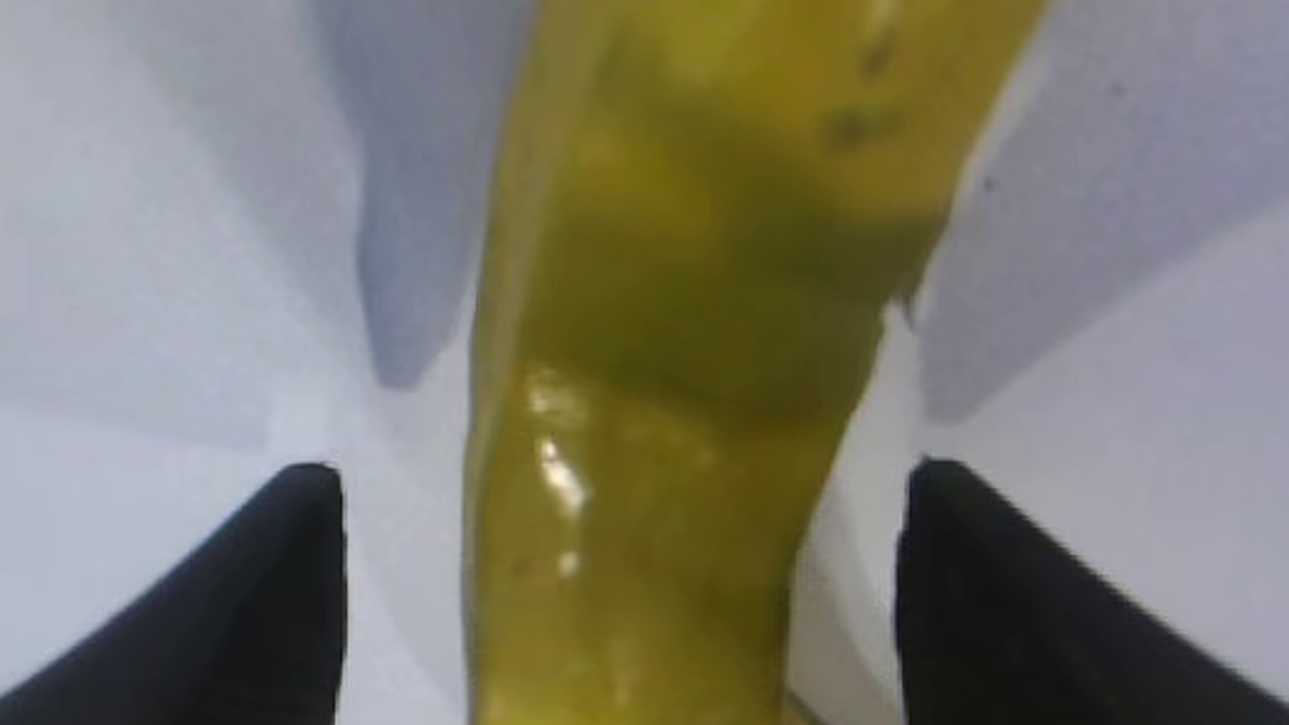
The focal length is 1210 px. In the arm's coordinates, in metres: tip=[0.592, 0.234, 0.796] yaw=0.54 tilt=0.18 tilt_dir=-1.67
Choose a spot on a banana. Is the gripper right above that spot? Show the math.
Banana: at (757, 124)
Going straight down, the gripper lands at: (620, 550)
Gap right in the picture ≈ 0.010 m
Gap up in the picture ≈ 0.057 m
Picture right, in the arm's axes = (cos(yaw), sin(yaw)) = (cos(0.54), sin(0.54)) = (0.858, 0.514)
Picture up, in the arm's axes = (-sin(yaw), cos(yaw)) = (-0.514, 0.858)
Move = gap right · picture right + gap up · picture up = 0.010 · (0.858, 0.514) + 0.057 · (-0.514, 0.858) = (-0.021, 0.054) m
Target = tip + move = (0.592, 0.234) + (-0.021, 0.054) = (0.571, 0.288) m
Distance to move = √((-0.021)² + 0.054²) = 0.058 m
Lined up (within 0.02 m)? 0.058 ≥ 0.02, so no
